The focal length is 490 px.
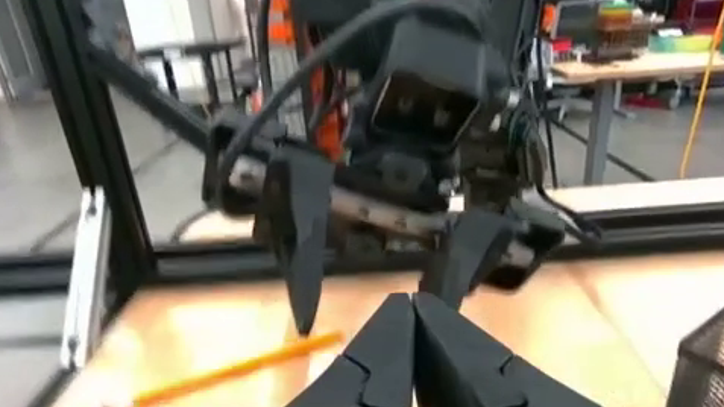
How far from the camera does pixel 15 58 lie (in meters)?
4.744

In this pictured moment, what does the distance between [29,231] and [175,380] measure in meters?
2.931

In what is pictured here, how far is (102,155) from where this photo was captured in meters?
0.434

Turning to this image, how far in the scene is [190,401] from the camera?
1.096 ft

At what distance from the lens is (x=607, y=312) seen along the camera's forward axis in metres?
0.393

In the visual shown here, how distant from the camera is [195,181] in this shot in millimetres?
3302

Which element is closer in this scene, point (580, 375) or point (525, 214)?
point (525, 214)

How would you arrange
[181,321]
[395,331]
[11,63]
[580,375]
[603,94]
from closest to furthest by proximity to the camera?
[395,331] → [580,375] → [181,321] → [603,94] → [11,63]

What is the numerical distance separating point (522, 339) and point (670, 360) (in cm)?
9.9

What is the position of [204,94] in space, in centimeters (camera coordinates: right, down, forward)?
(-150.2, -102.7, 470.8)

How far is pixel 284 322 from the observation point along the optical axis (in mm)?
411

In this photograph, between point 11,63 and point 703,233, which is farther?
point 11,63

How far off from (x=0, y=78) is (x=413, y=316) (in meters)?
5.800

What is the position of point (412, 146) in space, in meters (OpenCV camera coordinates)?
(0.025, -0.028, 0.249)

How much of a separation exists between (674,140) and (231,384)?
3702 millimetres

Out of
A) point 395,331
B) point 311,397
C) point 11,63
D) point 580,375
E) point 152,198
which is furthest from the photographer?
point 11,63

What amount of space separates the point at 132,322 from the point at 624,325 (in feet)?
1.349

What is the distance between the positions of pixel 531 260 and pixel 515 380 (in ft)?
0.685

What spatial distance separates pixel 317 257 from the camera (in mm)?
204

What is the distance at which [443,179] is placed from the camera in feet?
0.834

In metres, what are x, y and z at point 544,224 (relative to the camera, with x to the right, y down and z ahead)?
(0.092, 0.011, 0.247)

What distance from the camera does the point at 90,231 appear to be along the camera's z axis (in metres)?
0.427

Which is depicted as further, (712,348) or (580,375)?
(580,375)
